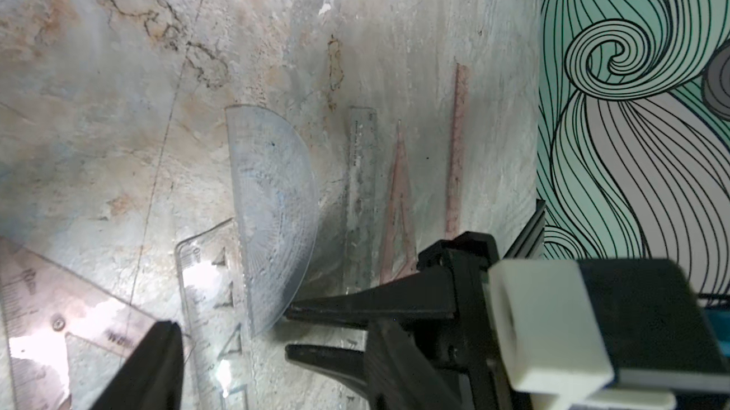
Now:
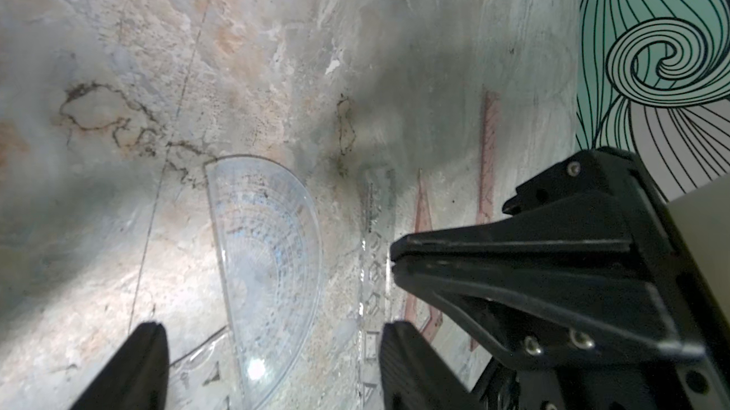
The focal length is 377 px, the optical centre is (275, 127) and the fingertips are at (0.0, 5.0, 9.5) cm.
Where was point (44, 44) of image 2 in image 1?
out of view
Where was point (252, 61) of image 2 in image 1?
out of view
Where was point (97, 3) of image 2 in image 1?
out of view
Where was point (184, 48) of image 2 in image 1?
out of view
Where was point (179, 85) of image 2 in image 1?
out of view
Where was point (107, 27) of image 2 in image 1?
out of view
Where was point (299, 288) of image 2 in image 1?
[293, 201]
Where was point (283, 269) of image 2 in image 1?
[280, 180]
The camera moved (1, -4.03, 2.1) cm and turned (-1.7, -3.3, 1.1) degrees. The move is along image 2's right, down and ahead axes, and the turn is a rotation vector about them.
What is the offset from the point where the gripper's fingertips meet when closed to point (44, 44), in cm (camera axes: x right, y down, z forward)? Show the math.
In image 1: out of view, so can't triangulate
Estimated depth ≈ 10.2 cm
Right of the camera ≈ -6.2 cm
Down from the camera ≈ -2.1 cm
Offset = (right, down, depth) − fingertips = (-6.2, -2.1, 10.2) − (0.0, 5.0, 9.5) = (-6.2, -7.1, 0.7) cm
Is that point where the fingertips would close? no
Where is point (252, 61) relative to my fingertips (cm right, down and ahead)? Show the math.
In image 1: out of view, so can't triangulate
Estimated depth ≈ 15.0 cm
Right of the camera ≈ -0.9 cm
Down from the camera ≈ -2.4 cm
Offset = (right, down, depth) − fingertips = (-0.9, -2.4, 15.0) − (0.0, 5.0, 9.5) = (-0.9, -7.4, 5.5) cm
Is that point where the fingertips would close? no
